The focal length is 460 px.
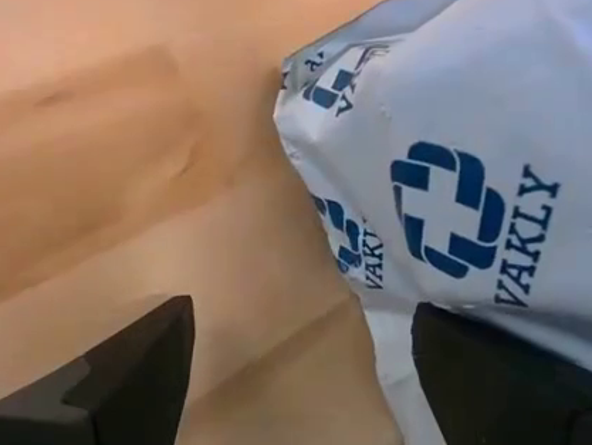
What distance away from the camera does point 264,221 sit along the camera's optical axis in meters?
0.148

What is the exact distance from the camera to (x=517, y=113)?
0.240 feet

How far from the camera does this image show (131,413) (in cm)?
6.6

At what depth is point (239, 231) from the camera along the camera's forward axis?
0.143 meters

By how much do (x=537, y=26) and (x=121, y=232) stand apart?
0.108 metres

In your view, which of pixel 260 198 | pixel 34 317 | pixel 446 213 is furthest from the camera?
pixel 260 198

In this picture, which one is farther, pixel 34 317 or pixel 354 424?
pixel 354 424

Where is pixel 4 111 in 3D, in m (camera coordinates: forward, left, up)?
(0.116, 0.077, 0.029)

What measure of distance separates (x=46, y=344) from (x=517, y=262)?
0.113m

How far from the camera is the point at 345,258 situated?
126 millimetres

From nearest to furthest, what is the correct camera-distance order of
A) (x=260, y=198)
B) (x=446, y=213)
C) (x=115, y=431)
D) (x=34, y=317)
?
(x=115, y=431)
(x=446, y=213)
(x=34, y=317)
(x=260, y=198)

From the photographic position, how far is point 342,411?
155 mm

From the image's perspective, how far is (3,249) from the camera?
0.373 ft

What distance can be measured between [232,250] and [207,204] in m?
0.016

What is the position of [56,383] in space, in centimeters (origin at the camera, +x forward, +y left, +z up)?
(6.2, 3.4, -2.3)

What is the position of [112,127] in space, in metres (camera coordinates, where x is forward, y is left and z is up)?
(0.129, 0.053, 0.027)

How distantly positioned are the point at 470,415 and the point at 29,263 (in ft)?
0.359

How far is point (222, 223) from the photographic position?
0.141 metres

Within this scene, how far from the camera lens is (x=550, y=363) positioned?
7.5cm

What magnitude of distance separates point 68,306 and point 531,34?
0.119m

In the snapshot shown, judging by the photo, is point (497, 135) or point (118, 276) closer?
point (497, 135)

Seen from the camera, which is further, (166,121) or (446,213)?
(166,121)
